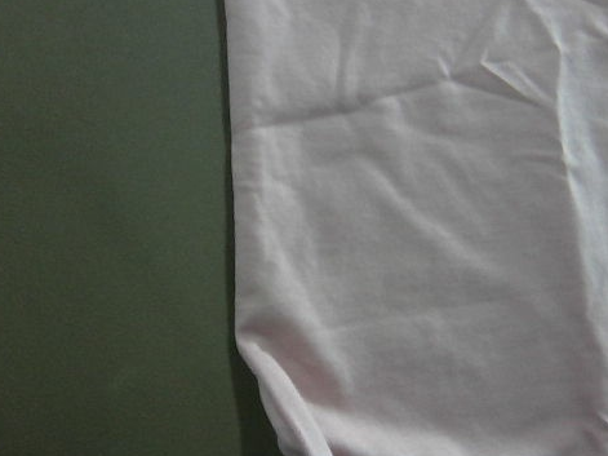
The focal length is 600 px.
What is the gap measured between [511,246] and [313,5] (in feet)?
0.310

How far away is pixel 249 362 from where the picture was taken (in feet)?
0.537

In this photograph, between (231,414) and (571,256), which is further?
(571,256)

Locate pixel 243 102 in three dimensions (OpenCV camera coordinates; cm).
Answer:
(-1.8, -3.6, 17.3)

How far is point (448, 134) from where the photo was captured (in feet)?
0.604

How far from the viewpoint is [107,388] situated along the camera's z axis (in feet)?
0.513

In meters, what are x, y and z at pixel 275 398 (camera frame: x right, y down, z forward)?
(-0.008, 0.045, 0.160)

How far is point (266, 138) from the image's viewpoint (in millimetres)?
173

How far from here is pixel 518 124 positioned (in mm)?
189

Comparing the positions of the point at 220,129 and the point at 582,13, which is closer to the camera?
the point at 220,129

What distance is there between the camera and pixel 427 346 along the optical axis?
0.570 feet

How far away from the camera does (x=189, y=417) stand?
159 mm

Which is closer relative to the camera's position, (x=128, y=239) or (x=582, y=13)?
(x=128, y=239)

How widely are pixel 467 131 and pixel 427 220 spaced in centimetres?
3.1

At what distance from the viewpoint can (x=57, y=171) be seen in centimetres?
16.1

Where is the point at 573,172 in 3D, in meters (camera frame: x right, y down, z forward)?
(0.085, -0.017, 0.190)

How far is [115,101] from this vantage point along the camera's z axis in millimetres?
167

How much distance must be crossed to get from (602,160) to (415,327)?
0.270ft

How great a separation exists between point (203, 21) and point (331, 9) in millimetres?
39

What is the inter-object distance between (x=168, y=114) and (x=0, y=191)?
49mm

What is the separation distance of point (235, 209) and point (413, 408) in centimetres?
7.5
